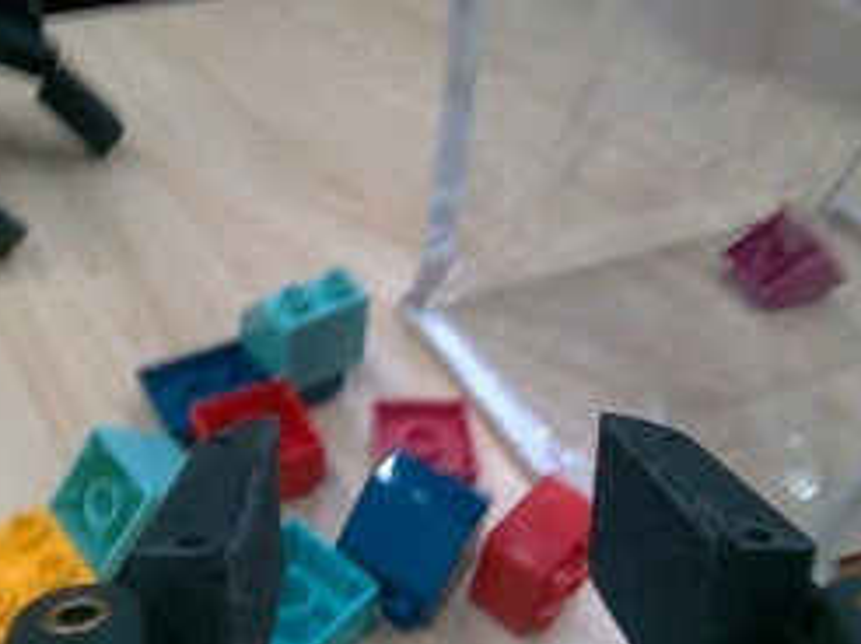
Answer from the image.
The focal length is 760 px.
Question: With a horizontal ruler's zero at the left edge of the photo, which has the larger reading, the dark blue brick at <418, 533> or the dark red brick at <785, 264>?
Answer: the dark red brick

Question: Shove the dark red brick at <785, 264> away from the dark blue brick at <418, 533>: does it go left or right in this picture?
Answer: right

Question: If the camera moved only as far as the dark blue brick at <418, 533> is away, would it still fall short of the dark red brick at <785, 264>?
Answer: yes

Question: Sorting by position in the frame with the highest in the image listed first, which of the dark blue brick at <418, 533> or the dark red brick at <785, 264> comes first?
Answer: the dark red brick

